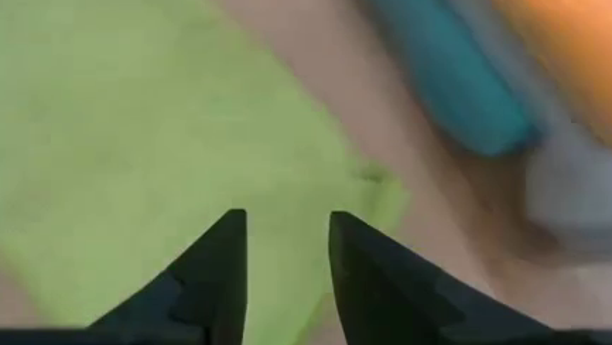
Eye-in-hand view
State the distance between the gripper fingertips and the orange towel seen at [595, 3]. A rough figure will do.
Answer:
6 inches
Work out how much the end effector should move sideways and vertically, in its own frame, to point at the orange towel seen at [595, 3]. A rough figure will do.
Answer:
right by 5 inches; up by 2 inches
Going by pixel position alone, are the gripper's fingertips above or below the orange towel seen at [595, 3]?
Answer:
below
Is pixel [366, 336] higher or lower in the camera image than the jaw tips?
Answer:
lower
